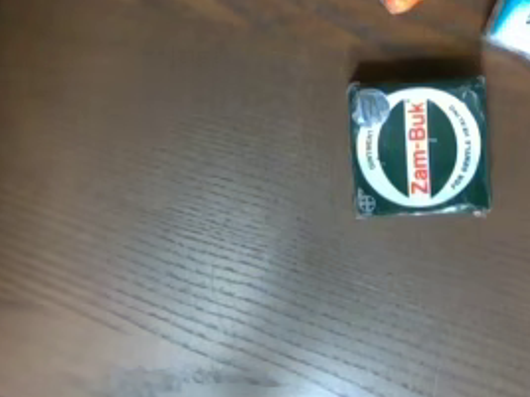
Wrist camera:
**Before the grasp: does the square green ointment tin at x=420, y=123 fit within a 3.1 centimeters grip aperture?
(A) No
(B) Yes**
A

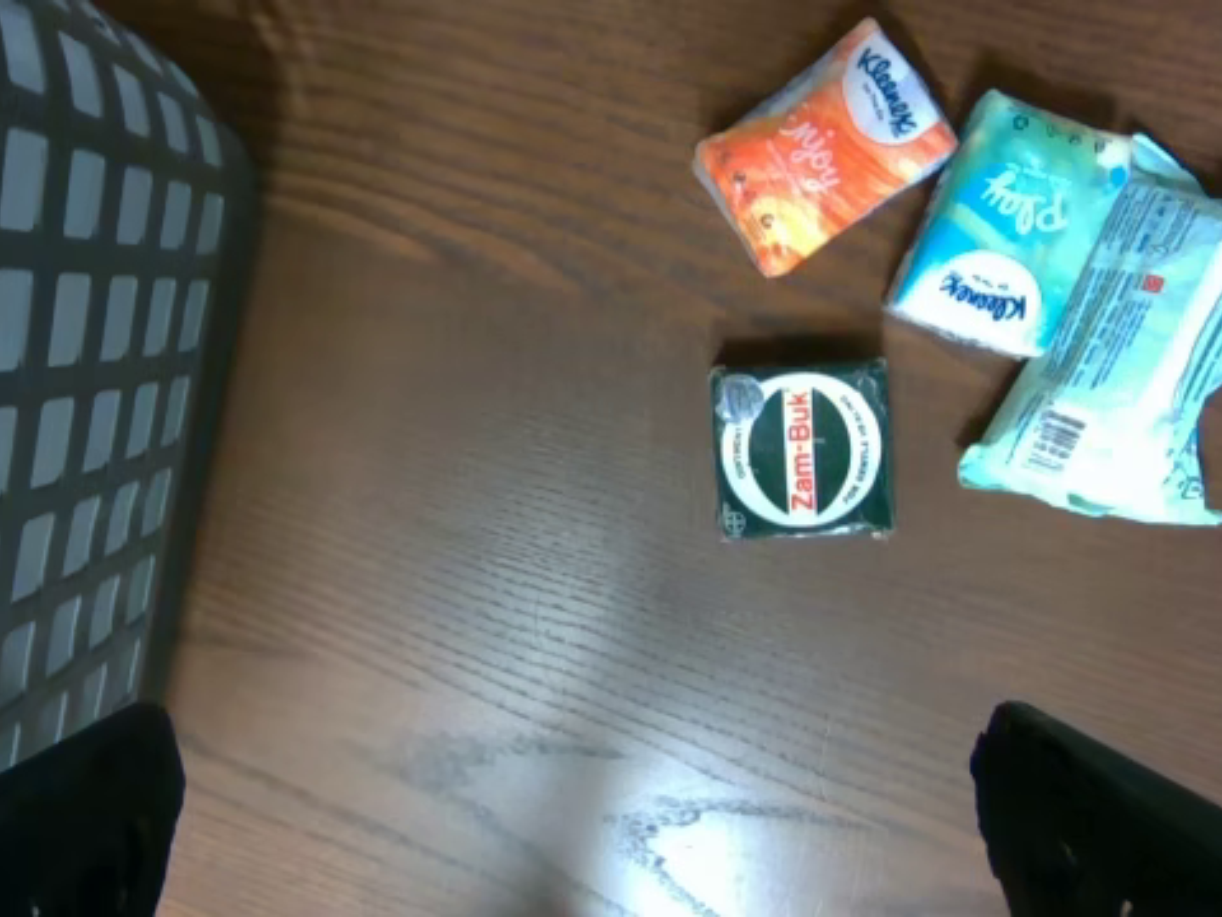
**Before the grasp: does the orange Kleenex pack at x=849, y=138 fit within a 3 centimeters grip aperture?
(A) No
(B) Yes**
A

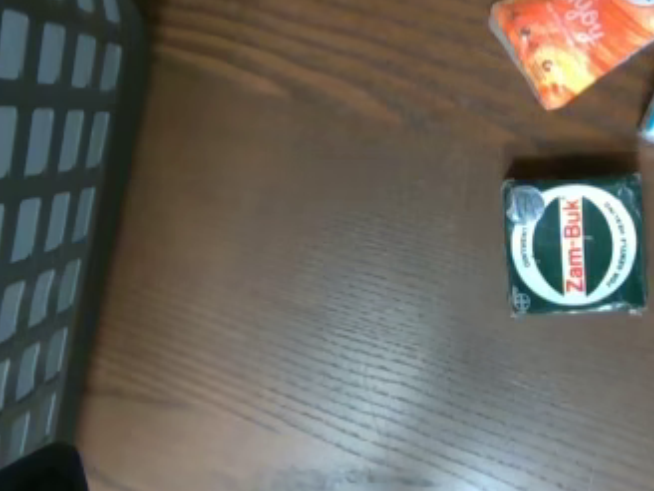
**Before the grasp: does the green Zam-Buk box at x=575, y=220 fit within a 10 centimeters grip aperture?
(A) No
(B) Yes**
B

